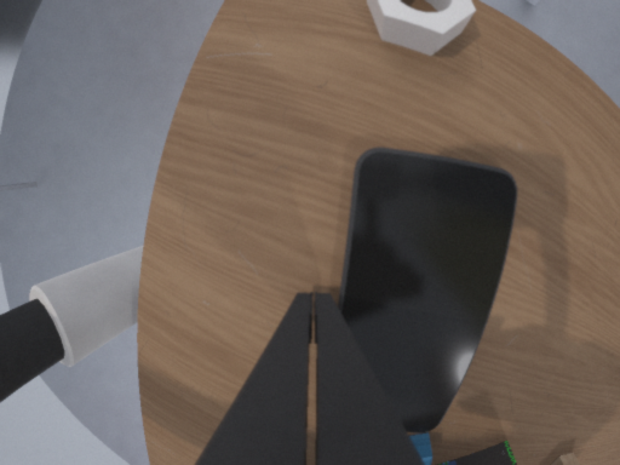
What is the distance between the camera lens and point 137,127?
1127 mm

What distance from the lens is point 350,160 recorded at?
104mm

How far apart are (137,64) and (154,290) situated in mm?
1592

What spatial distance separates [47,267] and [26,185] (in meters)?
0.75

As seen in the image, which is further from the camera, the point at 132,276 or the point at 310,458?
the point at 132,276

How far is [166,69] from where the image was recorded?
3.408ft

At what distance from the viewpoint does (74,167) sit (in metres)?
1.28

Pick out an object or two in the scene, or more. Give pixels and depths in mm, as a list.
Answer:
- phone (423,271): 99 mm
- nut (420,26): 70 mm

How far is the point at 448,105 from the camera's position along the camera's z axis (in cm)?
9.2

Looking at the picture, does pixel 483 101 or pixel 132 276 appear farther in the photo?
pixel 132 276

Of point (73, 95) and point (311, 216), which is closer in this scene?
point (311, 216)

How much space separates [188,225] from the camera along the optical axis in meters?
0.12

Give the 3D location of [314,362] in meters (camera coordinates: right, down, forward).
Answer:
(0.002, 0.066, 0.126)

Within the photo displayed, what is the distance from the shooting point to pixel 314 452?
0.14 m

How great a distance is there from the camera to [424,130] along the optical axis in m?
0.10

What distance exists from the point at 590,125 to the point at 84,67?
91.05 inches

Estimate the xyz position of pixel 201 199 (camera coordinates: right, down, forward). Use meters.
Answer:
(-0.052, -0.016, 0.120)

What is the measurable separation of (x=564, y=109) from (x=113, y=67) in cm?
191.6
